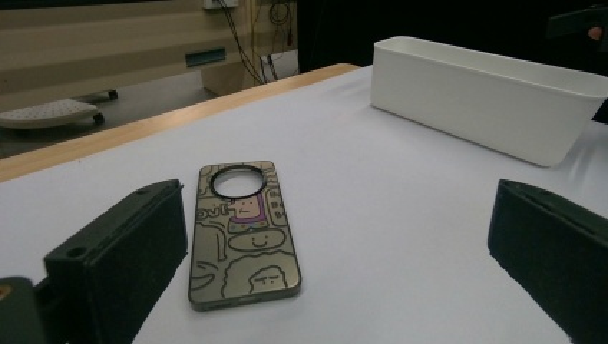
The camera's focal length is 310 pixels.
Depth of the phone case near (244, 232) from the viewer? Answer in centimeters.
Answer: The phone case near (244, 232) sits about 25.6 centimeters away.
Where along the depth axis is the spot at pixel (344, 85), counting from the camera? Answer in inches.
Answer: 22.7 inches from the camera.
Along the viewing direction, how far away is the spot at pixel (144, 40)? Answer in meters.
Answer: About 1.321 meters from the camera.
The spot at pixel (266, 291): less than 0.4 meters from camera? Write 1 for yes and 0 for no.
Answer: 1
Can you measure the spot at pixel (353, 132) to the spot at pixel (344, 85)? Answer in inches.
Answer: The distance is about 7.2 inches.
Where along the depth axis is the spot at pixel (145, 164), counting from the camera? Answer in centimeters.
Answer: Close to 35.0 centimeters.
